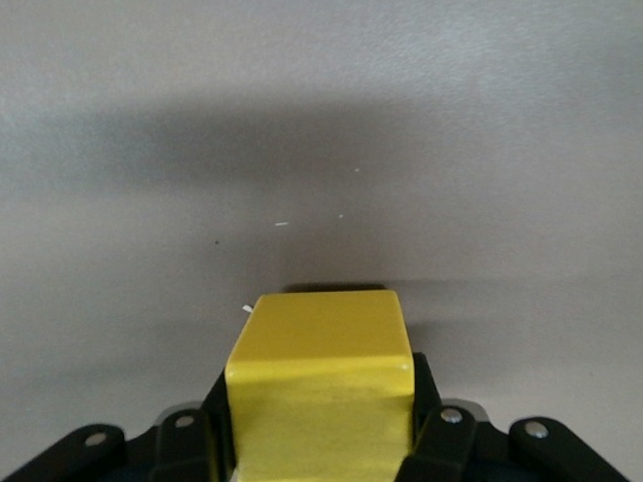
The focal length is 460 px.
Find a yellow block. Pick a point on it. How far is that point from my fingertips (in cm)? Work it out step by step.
Where the fingertips would meet: pixel (328, 375), depth ~ 16.4 cm
Yellow block: pixel (320, 369), depth ~ 12.4 cm
Ahead = object depth - fingertip depth = 12.4 - 16.4 = -4.0 cm
Right of the fingertips ~ 0.1 cm
Down from the fingertips ~ -1.6 cm
Distance = sqrt(ahead**2 + right**2 + down**2) = sqrt((-4.0)**2 + 0.1**2 + (-1.6)**2) = 4.3 cm
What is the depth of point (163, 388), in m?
0.184
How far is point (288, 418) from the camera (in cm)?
12.5
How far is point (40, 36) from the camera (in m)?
0.154
